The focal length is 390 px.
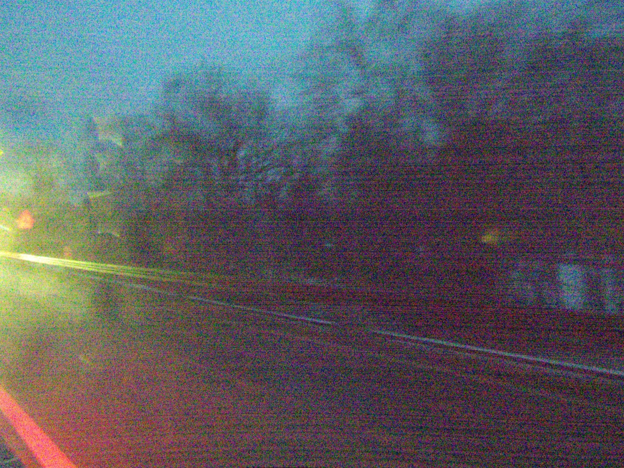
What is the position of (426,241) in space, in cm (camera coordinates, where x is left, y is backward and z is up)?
(-811, -2822, -53)

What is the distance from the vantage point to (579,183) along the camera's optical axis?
31730mm

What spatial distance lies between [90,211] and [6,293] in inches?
2230

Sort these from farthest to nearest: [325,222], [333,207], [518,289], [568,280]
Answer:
1. [333,207]
2. [325,222]
3. [518,289]
4. [568,280]

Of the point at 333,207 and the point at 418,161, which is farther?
the point at 333,207

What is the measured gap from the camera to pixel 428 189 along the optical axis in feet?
85.1

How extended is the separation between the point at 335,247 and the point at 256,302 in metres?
8.40

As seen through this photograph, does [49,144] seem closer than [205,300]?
No

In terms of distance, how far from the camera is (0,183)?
2122 cm

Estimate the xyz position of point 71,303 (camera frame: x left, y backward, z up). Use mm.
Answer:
(9908, -15452, -2790)

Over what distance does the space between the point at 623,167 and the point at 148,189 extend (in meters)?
48.3

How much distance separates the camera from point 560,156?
104ft

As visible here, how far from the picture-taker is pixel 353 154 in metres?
34.6

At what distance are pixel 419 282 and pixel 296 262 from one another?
31.7 feet

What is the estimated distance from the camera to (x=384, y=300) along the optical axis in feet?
75.7

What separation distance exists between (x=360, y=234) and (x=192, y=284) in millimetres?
20460

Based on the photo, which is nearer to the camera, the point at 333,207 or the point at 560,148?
the point at 560,148

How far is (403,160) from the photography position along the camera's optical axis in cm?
3126

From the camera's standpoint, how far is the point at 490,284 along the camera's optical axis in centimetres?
2800

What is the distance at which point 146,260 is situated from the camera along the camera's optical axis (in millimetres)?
51574

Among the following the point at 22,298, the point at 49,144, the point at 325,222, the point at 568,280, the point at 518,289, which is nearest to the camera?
the point at 22,298

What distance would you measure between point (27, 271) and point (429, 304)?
2585 centimetres

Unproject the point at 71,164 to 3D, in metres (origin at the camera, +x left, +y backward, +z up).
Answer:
(48.34, -75.49, 13.65)
